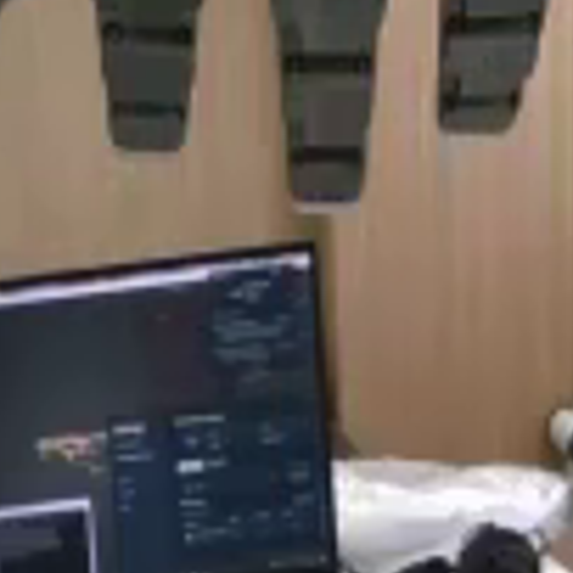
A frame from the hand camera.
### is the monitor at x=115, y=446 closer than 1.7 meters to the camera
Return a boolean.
true

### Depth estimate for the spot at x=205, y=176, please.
It's roughly 2.64 meters from the lens.

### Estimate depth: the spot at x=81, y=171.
Somewhere near 2.57 meters.

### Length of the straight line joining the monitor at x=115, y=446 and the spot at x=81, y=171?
1.75 meters or so.

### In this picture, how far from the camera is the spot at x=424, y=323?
Its depth is about 2.63 meters.

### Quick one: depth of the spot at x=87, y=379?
Maybe 0.94 meters.

